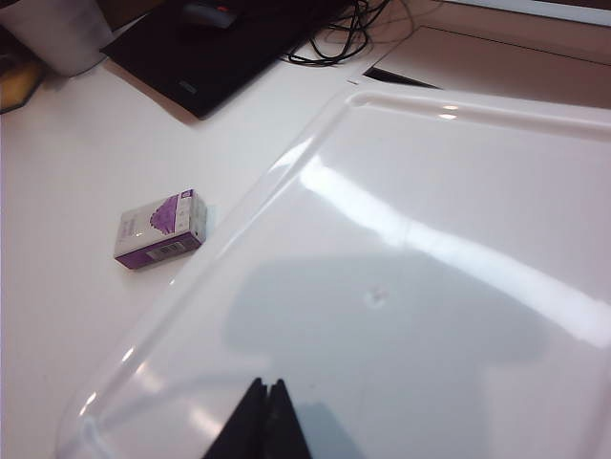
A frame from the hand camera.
- In the photo, does the box located at column 166, row 229 appear to the left of the hand?
- yes
- Give the along-axis distance from the fingertip plane to the box located at column 166, row 229.
- about 0.254 metres
